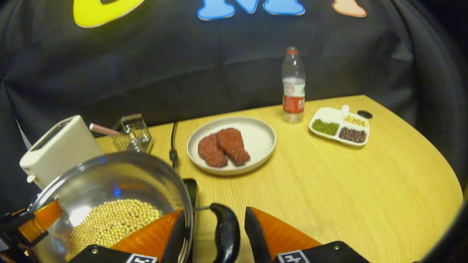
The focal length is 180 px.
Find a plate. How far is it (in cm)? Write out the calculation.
Position in the image: (257, 132)
Endpoints: (187, 145), (274, 145)
Apparent size = 274 - 187 = 87 px
True size ≈ 19.6 cm
Distance from the camera = focal length * true size / apparent size = 180 * 19.6 / 87 = 40.6 cm
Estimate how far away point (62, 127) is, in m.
0.318
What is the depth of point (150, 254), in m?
0.075
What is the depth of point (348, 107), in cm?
40.8
